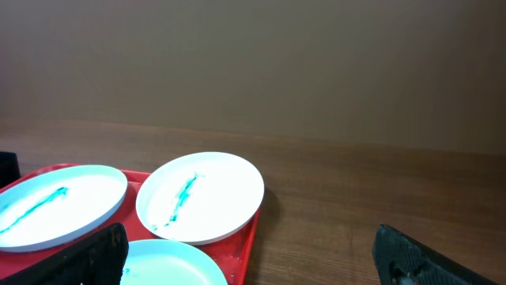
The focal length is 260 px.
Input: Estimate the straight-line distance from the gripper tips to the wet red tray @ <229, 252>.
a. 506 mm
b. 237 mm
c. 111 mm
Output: b
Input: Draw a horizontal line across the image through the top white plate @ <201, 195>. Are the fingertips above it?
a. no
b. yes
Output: a
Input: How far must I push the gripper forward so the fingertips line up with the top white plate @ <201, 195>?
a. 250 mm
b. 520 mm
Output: a
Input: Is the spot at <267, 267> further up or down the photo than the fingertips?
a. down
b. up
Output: a
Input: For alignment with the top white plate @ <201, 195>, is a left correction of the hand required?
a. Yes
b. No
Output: a
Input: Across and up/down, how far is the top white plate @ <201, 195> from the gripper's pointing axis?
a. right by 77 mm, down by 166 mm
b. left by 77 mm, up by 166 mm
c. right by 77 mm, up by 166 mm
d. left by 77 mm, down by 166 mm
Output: d
